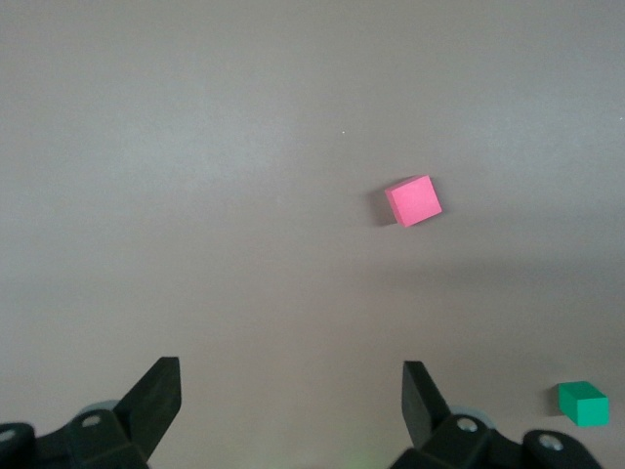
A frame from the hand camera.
The z-distance from the camera to the green cube at pixel (583, 404) is 61 centimeters.
The z-distance from the camera to point (431, 162) is 60 centimeters.
The z-distance from the camera to the red cube at pixel (413, 201) is 56 centimeters.
The z-distance from the camera to point (324, 16) is 57 centimeters.
The z-distance from the camera to point (289, 291) is 65 centimeters.
The z-distance from the camera to point (331, 273) is 64 centimeters.
Point (376, 256) lies at roughly 63 centimeters from the camera.
